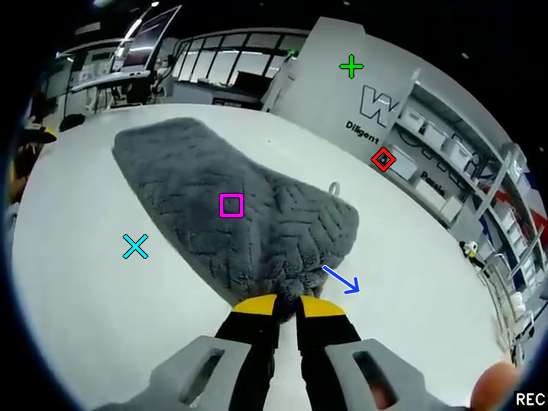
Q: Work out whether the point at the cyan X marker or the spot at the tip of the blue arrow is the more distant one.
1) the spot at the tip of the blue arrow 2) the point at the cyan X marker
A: 1
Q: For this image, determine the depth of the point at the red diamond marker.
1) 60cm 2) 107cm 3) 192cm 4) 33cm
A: 3
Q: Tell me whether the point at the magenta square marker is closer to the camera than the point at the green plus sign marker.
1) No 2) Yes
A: 2
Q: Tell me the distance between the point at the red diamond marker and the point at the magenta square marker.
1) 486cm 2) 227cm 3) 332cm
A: 2
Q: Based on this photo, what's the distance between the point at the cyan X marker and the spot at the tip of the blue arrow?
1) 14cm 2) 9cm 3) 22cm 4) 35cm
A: 3
